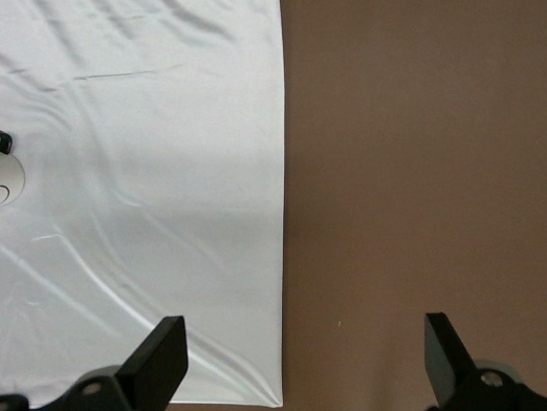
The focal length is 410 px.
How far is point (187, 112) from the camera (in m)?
0.601
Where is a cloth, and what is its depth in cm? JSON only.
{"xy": [140, 84], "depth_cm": 59.4}
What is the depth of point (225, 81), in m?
0.594
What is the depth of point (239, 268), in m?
0.638
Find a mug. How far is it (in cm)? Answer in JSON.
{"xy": [11, 178], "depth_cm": 60.6}
